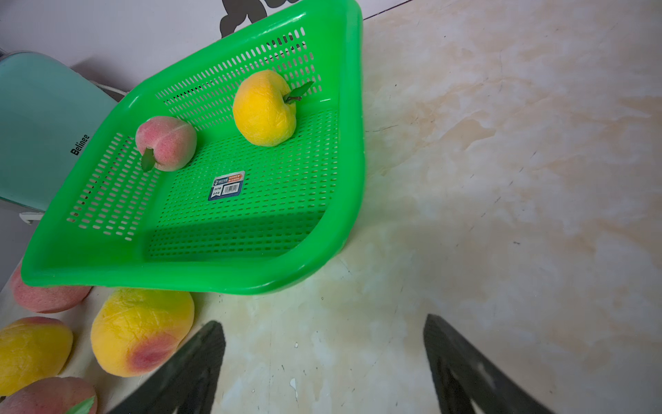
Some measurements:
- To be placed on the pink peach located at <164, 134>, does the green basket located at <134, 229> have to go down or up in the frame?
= up
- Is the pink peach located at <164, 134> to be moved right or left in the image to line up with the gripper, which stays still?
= right
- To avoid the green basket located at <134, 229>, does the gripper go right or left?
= right
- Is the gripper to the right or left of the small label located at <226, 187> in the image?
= right
